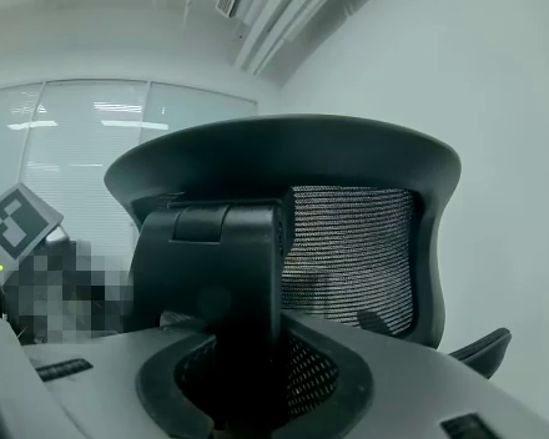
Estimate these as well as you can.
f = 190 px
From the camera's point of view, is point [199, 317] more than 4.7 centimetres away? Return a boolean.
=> true
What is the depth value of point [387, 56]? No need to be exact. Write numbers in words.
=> eighty centimetres
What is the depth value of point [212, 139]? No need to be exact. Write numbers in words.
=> eight centimetres
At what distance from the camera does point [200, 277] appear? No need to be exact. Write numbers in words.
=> eight centimetres
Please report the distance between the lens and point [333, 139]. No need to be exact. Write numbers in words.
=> eight centimetres
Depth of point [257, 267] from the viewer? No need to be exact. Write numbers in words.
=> eight centimetres
